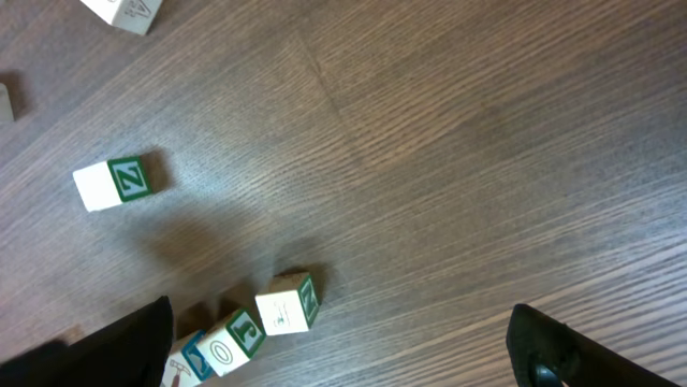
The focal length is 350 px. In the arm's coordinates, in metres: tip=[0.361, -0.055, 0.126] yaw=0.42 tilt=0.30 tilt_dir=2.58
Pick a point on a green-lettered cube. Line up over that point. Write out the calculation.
Green-lettered cube: at (113, 183)
Where the gripper would land: (376, 209)
Offset right in the image ≈ -0.171 m
Offset up in the image ≈ 0.016 m
Image right, in the arm's axes = (cos(yaw), sin(yaw)) = (cos(0.42), sin(0.42)) = (0.913, 0.408)
Image up, in the arm's axes = (-sin(yaw), cos(yaw)) = (-0.408, 0.913)
Move = offset right · image right + offset up · image up = -0.171 · (0.913, 0.408) + 0.016 · (-0.408, 0.913) = (-0.163, -0.055) m
Goal = tip + move = (0.361, -0.055) + (-0.163, -0.055) = (0.198, -0.110) m
Distance to move = √((-0.163)² + (-0.055)²) = 0.172 m
Lined up already (within 0.02 m)? 0.172 ≥ 0.02, so no
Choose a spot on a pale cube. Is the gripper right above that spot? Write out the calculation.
Pale cube: at (187, 367)
Where the gripper would land: (376, 209)
Offset right in the image ≈ -0.129 m
Offset up in the image ≈ -0.114 m
Image right, in the arm's axes = (cos(yaw), sin(yaw)) = (cos(0.42), sin(0.42)) = (0.913, 0.408)
Image up, in the arm's axes = (-sin(yaw), cos(yaw)) = (-0.408, 0.913)
Move = offset right · image right + offset up · image up = -0.129 · (0.913, 0.408) + (-0.114) · (-0.408, 0.913) = (-0.071, -0.157) m
Goal = tip + move = (0.361, -0.055) + (-0.071, -0.157) = (0.290, -0.212) m
Distance to move = √((-0.071)² + (-0.157)²) = 0.172 m
Lined up (within 0.02 m)? 0.172 ≥ 0.02, so no
